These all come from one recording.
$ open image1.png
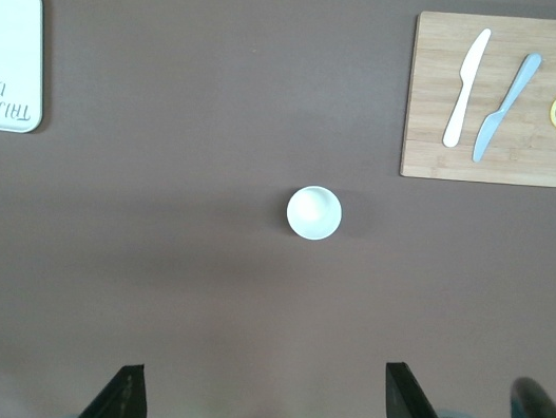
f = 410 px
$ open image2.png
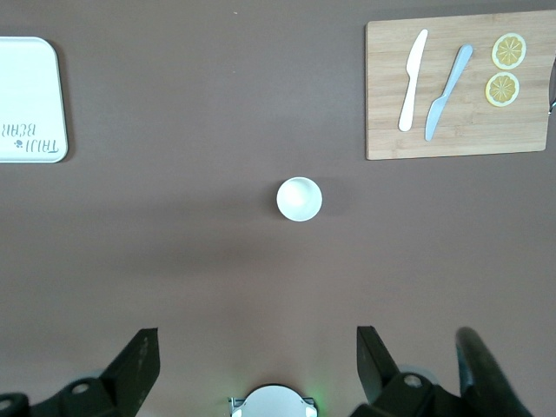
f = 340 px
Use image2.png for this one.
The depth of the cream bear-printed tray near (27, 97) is 61.8 cm.
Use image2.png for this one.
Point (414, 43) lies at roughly 58.6 cm from the camera.
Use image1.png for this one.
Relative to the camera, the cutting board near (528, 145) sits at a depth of 60.9 cm.
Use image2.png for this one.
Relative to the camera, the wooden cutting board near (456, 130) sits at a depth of 61.4 cm.
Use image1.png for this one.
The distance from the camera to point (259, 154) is 64.6 cm.
